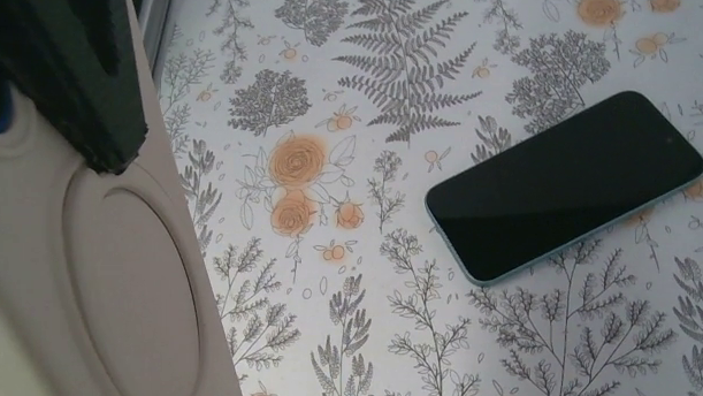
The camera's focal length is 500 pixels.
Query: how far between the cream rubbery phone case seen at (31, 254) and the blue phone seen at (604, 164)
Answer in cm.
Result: 30.0 cm.
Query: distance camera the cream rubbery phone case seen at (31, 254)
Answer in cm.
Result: 6.5 cm.
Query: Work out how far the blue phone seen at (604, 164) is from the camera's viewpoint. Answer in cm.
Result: 28.5 cm.
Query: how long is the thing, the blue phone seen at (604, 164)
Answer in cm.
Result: 14.6 cm.
